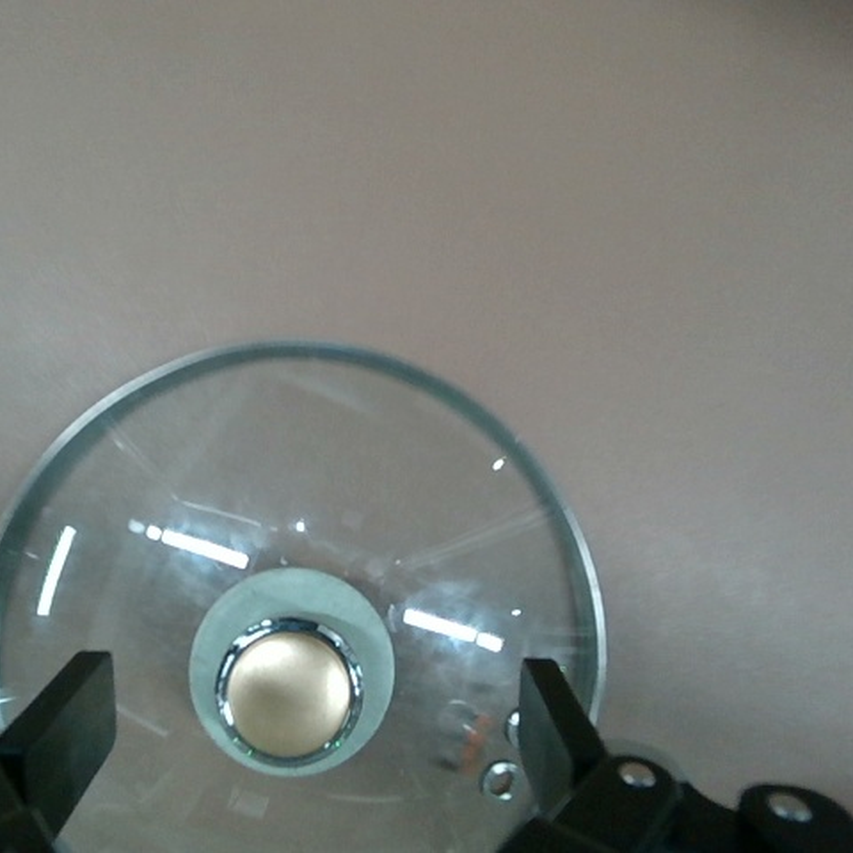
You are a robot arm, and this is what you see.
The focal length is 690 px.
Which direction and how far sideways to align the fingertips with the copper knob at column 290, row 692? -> left 1.1 centimetres
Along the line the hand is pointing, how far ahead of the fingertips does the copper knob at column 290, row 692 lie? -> approx. 4.0 centimetres
